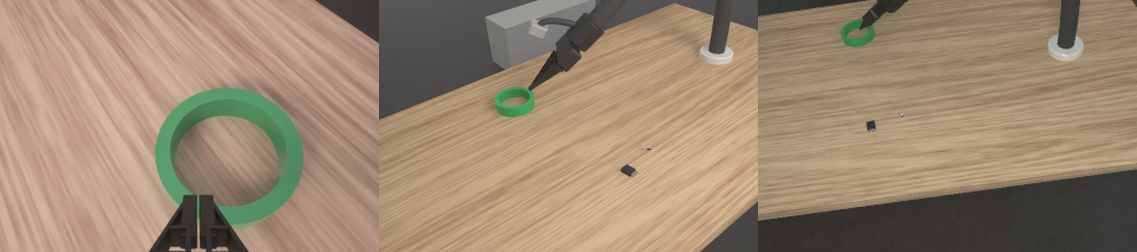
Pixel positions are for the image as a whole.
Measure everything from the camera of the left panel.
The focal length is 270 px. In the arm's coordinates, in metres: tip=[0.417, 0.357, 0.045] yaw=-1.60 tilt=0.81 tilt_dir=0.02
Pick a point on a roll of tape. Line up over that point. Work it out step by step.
Roll of tape: pixel (251, 112)
Spot straight below the gripper: (201, 212)
Offset right in the picture ≈ 0.038 m
Offset up in the picture ≈ 0.073 m
Picture right, in the arm's axes = (cos(yaw), sin(yaw)) = (cos(-1.60), sin(-1.60)) = (-0.029, -1.000)
Picture up, in the arm's axes = (-sin(yaw), cos(yaw)) = (1.000, -0.029)
Move = offset right · picture right + offset up · picture up = 0.038 · (-0.029, -1.000) + 0.073 · (1.000, -0.029) = (0.072, -0.040) m
Target = tip + move = (0.417, 0.357) + (0.072, -0.040) = (0.489, 0.317) m
Length of the move = √(0.072² + (-0.040)²) = 0.082 m
Lined up to begin with (within 0.02 m)? 0.082 ≥ 0.02, so no
